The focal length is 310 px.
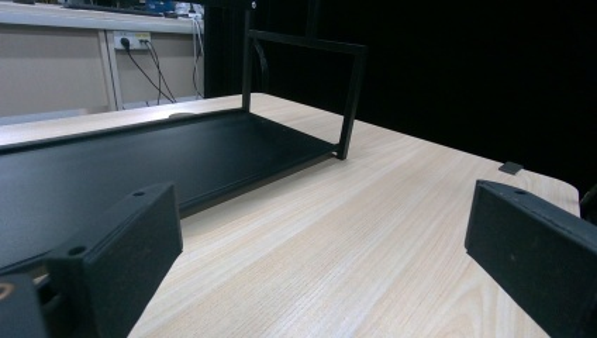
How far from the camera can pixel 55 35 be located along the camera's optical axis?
1275 mm

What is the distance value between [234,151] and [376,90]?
92.5 cm

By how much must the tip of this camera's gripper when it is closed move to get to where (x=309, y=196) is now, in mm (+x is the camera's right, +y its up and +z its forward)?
(2, -21, 210)

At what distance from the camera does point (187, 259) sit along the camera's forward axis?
222 millimetres

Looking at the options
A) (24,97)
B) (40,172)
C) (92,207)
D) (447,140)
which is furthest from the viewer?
(24,97)

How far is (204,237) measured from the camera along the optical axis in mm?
247

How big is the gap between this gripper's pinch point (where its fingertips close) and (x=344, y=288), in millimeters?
127

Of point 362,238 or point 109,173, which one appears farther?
point 109,173

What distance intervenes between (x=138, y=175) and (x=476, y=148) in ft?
3.37

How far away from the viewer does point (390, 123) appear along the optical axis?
117.3 cm

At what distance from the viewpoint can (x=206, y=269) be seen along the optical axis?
0.22 metres

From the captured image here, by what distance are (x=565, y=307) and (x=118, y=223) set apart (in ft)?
0.33

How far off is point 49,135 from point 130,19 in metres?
1.36

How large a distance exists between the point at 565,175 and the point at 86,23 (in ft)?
6.17

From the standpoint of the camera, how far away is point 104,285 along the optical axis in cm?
6.0

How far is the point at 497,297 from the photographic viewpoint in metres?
0.22

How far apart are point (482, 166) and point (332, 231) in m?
0.30

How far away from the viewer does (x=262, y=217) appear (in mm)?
280

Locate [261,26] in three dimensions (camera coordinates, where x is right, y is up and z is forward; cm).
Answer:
(-17.2, 66.3, 140.8)

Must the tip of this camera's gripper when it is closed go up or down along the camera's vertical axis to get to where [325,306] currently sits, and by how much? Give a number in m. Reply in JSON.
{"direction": "down", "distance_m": 0.081}

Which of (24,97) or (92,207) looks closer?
(92,207)

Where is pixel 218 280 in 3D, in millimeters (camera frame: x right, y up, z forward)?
(-54, -76, 207)

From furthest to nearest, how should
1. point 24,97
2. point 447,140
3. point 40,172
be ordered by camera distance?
point 24,97, point 447,140, point 40,172

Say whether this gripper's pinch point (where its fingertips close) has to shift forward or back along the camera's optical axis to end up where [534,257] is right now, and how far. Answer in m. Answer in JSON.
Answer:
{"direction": "back", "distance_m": 0.040}

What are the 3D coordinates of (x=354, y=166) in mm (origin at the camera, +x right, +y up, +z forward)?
(73, 4, 403)

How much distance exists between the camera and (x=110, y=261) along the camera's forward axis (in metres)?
0.06
